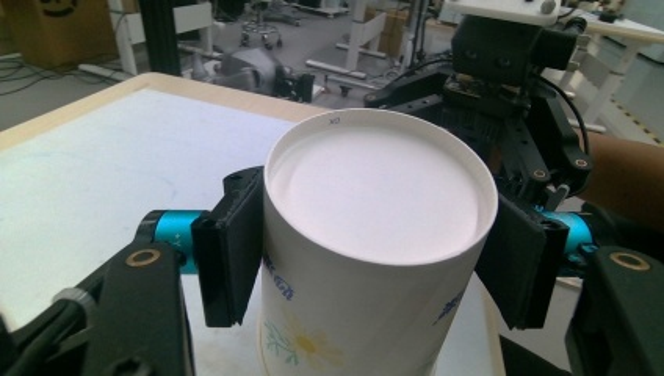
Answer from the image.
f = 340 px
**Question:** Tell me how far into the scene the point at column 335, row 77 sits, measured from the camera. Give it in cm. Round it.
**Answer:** 233 cm.

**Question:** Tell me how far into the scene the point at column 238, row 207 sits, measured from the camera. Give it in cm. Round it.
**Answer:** 8 cm.

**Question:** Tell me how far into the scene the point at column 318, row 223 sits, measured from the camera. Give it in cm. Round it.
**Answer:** 8 cm.

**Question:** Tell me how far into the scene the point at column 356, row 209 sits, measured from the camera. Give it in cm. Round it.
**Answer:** 9 cm.

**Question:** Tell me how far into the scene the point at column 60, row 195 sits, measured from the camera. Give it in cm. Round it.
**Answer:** 32 cm.

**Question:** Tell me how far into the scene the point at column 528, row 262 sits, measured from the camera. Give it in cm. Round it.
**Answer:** 8 cm.

